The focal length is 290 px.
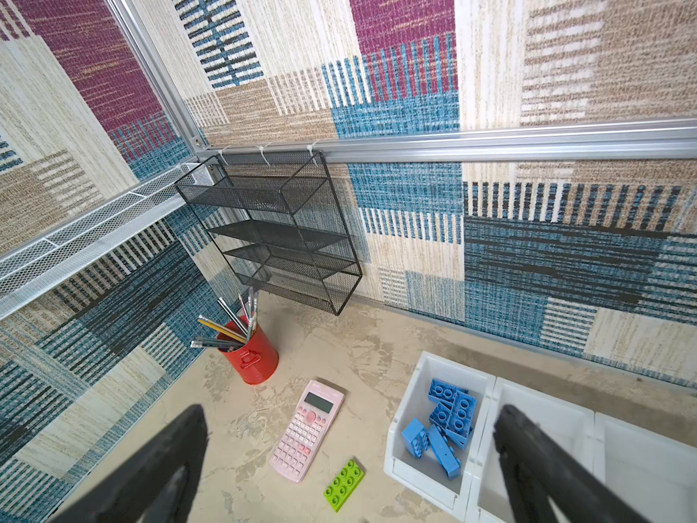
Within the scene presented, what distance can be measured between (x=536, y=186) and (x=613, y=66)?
5.75 inches

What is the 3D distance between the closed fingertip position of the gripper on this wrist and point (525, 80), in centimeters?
41.0

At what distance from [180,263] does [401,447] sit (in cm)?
66.0

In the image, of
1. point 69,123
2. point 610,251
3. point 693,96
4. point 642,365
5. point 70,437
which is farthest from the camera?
point 70,437

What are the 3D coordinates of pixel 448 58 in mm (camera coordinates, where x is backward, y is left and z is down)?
(-368, -127, -241)

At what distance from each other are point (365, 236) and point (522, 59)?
1.314 ft

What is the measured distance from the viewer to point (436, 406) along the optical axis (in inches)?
19.65

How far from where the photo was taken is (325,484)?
0.486 meters

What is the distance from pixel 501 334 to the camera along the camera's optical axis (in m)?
0.616

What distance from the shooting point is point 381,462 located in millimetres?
488

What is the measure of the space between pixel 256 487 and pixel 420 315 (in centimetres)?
44.6

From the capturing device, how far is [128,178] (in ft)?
2.133

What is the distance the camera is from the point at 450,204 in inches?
19.75

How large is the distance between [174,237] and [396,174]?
579mm

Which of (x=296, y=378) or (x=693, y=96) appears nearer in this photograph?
(x=693, y=96)

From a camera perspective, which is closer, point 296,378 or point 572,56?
point 572,56

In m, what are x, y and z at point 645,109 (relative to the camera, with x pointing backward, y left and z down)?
(-0.306, -0.316, -0.151)

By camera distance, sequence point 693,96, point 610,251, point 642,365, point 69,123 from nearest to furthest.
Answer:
point 693,96
point 610,251
point 642,365
point 69,123

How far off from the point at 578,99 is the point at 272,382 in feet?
2.259

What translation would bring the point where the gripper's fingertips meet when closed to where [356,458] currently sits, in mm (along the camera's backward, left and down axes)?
(-406, -15, 263)

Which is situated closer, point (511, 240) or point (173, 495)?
point (173, 495)

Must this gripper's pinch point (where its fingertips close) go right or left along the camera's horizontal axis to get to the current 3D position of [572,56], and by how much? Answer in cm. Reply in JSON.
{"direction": "right", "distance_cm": 24.1}

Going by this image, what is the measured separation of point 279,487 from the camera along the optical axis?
500 mm

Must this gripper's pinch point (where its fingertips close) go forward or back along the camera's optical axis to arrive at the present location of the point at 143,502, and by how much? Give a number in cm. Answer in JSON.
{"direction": "back", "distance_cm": 2.7}

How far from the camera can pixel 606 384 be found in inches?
18.94

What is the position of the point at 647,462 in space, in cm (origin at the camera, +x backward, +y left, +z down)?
(-38.0, -39.2, 24.5)

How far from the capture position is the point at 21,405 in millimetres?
568
